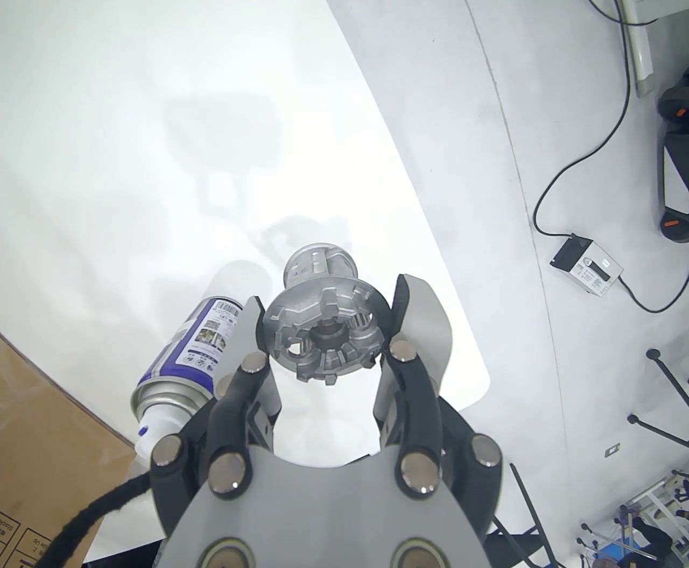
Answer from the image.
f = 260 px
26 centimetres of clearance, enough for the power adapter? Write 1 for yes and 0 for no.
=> 1
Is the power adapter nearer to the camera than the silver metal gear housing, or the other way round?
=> The silver metal gear housing
